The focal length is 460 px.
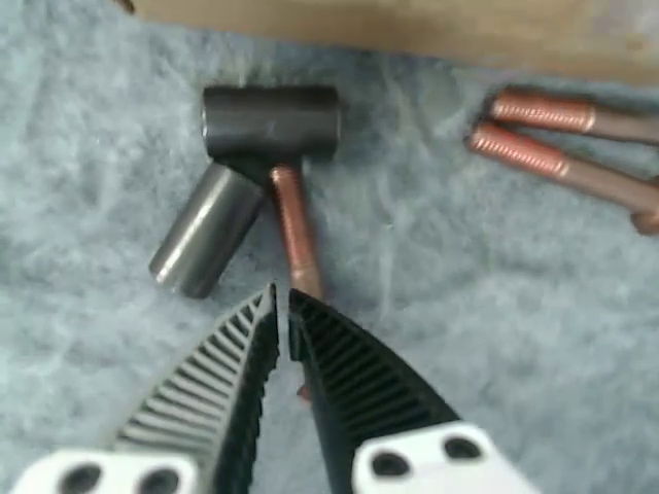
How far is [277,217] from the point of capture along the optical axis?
131mm

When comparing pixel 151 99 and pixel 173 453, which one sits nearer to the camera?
pixel 173 453

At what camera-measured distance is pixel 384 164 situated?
0.13m

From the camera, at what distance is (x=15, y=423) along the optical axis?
13.9cm

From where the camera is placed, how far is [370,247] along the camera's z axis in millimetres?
139

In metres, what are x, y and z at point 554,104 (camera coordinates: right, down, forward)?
(0.063, -0.041, 0.131)

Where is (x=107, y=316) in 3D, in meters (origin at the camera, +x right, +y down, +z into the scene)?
(-0.064, 0.019, 0.134)

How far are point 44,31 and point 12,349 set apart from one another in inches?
3.45

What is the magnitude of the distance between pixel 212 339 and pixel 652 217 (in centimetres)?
13.0

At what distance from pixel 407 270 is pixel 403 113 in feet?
0.15

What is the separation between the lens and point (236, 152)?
0.12 meters

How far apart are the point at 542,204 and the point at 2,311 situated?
0.16m

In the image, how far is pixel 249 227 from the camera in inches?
4.87

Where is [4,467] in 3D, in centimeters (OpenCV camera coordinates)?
(-10.0, 6.7, 14.1)

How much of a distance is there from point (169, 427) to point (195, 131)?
7.6 cm

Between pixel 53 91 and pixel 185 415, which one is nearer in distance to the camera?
pixel 185 415

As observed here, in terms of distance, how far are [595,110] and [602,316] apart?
65mm

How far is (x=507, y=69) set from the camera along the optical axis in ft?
0.43

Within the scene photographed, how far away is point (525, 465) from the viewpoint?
0.532 feet

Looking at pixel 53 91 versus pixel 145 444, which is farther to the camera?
pixel 53 91

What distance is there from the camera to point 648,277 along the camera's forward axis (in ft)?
0.49
